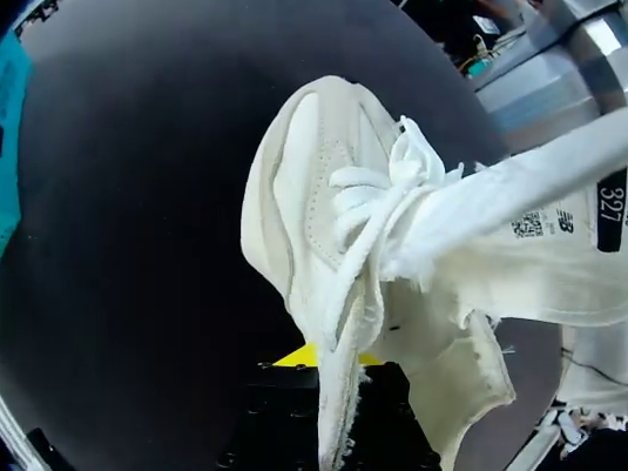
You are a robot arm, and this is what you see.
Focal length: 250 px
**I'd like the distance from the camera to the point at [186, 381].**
16.6 cm

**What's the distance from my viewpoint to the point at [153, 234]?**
17.5 cm

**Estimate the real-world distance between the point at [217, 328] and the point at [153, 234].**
9.4 cm

